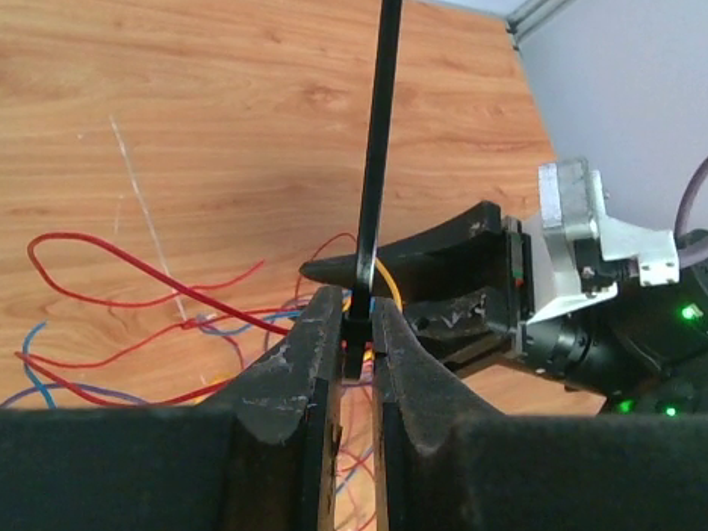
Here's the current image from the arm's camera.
the spot at 253,144-to-spot at 557,26 depth gap (cm)	32.4
farther from lens, the spot at 12,394 or the spot at 191,339	spot at 191,339
viewer distance to the spot at 201,233 (cm)	46.0
depth at the spot at 161,380 (cm)	40.8
the spot at 557,26–the spot at 12,394 distance (cm)	81.4
